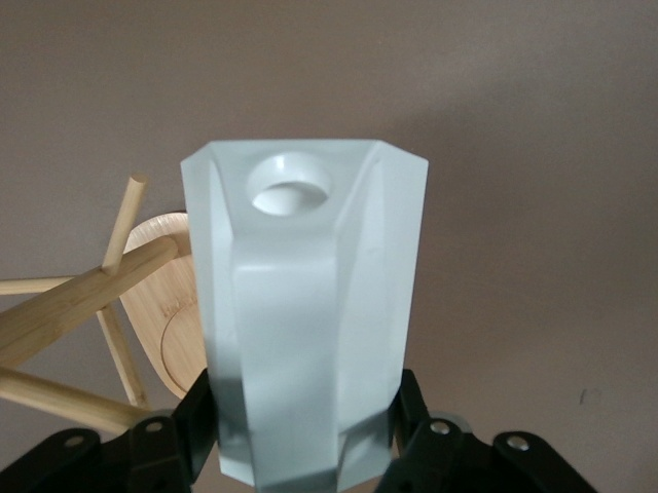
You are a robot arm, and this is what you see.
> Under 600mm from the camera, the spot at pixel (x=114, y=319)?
Yes
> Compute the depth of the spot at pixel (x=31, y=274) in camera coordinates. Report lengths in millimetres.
394mm
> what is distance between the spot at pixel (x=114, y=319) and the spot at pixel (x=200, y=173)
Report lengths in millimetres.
186mm
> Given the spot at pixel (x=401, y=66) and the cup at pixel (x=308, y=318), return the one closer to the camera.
The cup at pixel (x=308, y=318)
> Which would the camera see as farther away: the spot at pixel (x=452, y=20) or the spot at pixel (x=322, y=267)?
The spot at pixel (x=452, y=20)
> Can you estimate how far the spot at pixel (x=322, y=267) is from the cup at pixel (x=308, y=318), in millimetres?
13mm
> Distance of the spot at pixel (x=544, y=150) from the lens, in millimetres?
403mm
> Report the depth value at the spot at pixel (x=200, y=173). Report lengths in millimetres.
114mm
